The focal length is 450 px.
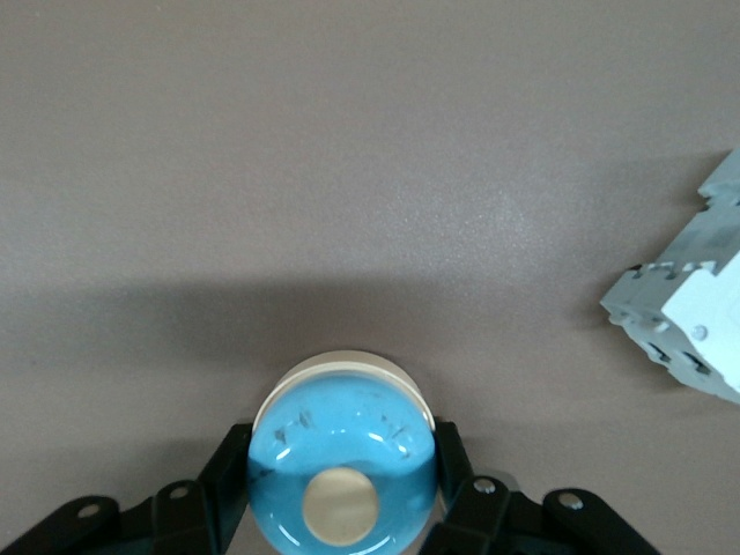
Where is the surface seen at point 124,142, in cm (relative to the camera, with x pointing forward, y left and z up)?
(15.5, 8.7, 4.8)

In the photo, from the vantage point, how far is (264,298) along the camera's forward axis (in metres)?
0.156

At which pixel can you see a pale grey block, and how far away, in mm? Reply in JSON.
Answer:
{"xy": [692, 303], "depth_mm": 121}

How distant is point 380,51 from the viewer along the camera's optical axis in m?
0.154

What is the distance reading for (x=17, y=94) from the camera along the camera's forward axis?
0.154 m

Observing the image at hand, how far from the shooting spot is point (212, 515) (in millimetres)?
114

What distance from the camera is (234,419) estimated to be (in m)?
0.156

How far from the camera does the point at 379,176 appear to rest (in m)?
0.155

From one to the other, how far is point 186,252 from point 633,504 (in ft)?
0.592

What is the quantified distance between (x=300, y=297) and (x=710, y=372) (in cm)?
12.7

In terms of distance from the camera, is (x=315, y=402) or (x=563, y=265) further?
(x=563, y=265)

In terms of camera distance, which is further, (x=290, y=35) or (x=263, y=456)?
(x=290, y=35)

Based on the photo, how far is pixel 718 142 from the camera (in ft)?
0.507

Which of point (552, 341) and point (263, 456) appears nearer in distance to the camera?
point (263, 456)

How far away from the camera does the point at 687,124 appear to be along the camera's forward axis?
0.506 feet

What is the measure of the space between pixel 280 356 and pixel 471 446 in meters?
0.074

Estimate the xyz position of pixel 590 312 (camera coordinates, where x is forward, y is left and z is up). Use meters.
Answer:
(0.156, -0.076, -0.012)
